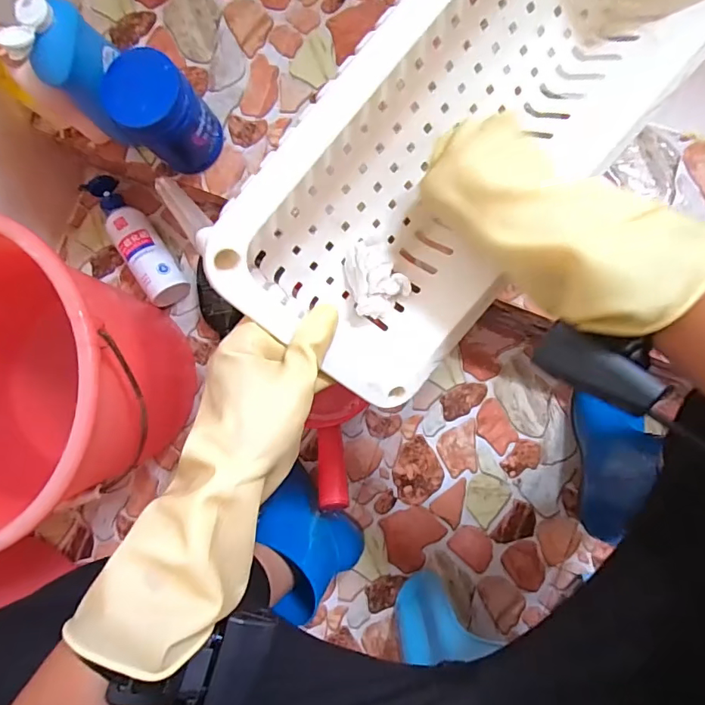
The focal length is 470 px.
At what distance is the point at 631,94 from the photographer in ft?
1.290

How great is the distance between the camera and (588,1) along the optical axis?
17.07 inches

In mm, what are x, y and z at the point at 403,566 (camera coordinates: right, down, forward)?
(75, 313, 696)

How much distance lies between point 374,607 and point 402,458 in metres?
0.220

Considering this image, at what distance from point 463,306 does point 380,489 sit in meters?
0.397

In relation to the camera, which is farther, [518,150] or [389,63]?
[518,150]

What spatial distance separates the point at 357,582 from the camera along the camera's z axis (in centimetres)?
70.1

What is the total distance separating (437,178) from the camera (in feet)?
1.115

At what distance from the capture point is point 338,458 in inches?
23.16

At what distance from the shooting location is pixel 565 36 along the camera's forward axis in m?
0.435

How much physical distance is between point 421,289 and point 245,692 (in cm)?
31.9

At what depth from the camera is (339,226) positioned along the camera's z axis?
415 millimetres

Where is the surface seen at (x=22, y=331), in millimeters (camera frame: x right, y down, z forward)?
(-463, -29, 666)

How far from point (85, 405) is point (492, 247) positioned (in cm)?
37.3

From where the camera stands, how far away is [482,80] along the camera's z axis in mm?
420

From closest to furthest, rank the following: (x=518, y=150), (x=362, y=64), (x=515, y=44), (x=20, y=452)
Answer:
(x=362, y=64), (x=518, y=150), (x=515, y=44), (x=20, y=452)

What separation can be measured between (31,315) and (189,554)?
59.0 centimetres

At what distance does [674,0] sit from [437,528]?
64.9cm

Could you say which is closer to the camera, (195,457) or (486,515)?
(195,457)

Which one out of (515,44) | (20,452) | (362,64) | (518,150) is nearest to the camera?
(362,64)

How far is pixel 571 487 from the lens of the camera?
2.230ft

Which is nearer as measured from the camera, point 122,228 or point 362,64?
point 362,64

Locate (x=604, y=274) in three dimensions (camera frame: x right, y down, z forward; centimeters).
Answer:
(13.6, -4.2, 25.7)
